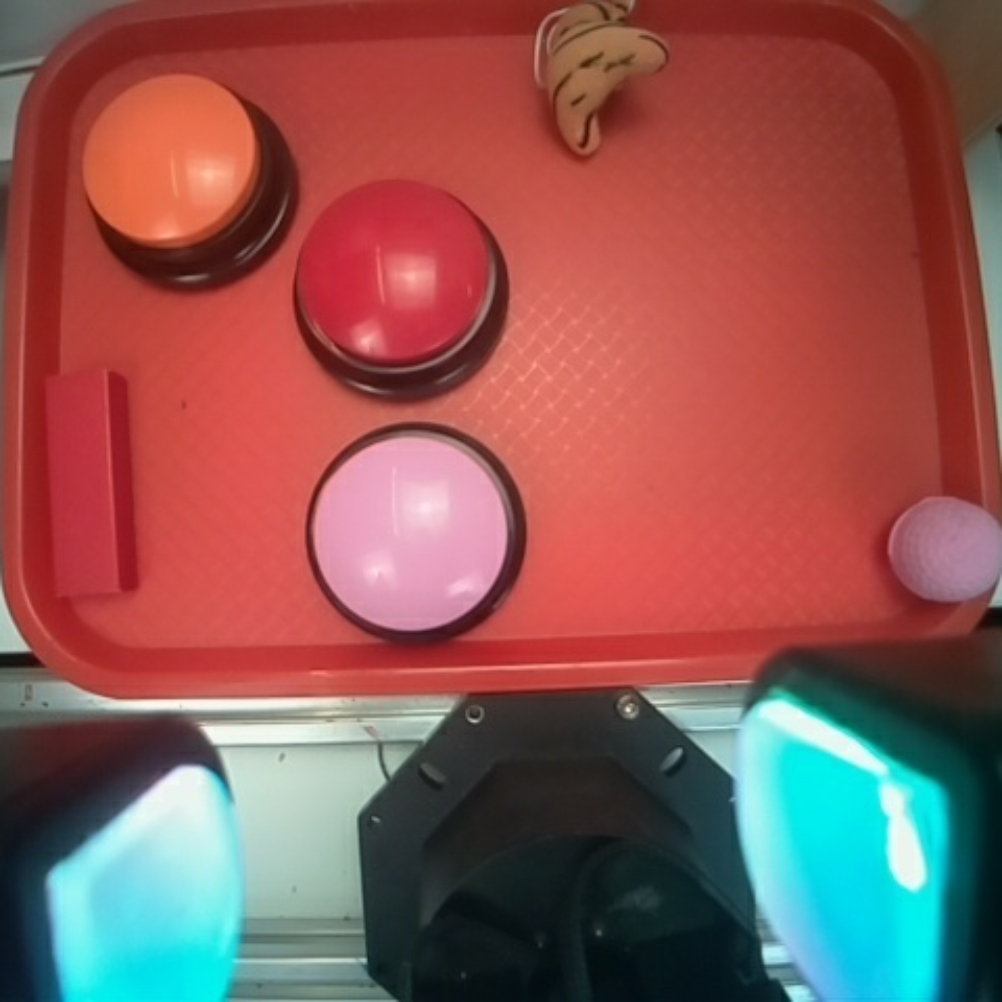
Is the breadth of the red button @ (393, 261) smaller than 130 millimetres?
yes
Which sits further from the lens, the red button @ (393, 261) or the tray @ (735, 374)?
tray
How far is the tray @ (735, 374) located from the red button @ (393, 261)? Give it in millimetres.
146
